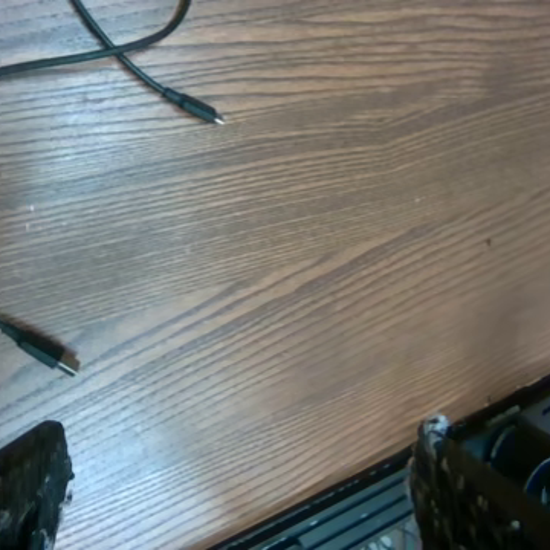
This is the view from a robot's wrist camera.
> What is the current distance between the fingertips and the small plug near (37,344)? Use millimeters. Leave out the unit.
235
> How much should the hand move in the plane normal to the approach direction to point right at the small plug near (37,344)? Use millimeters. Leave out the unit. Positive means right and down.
[-125, 95]
